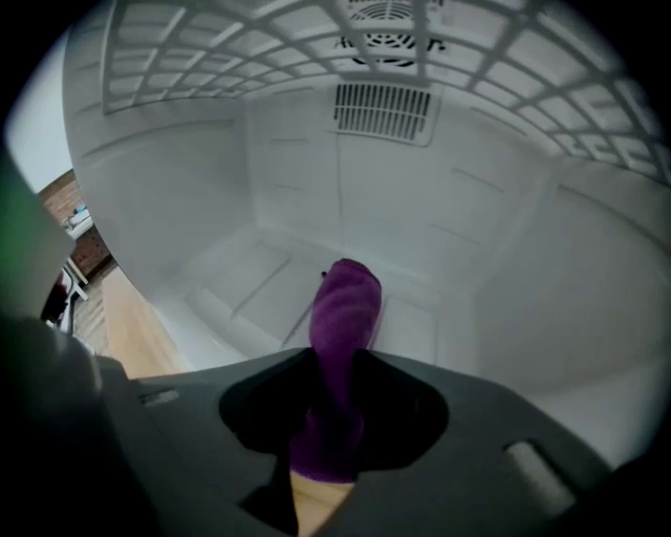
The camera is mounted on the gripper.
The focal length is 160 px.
point (386, 274) → the purple cloth at (345, 309) length (metres) = 0.096
viewer distance to point (304, 153) (metres) = 0.155
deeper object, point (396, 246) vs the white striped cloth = White striped cloth not visible
d(point (251, 277), point (330, 166)) (metres) = 0.155
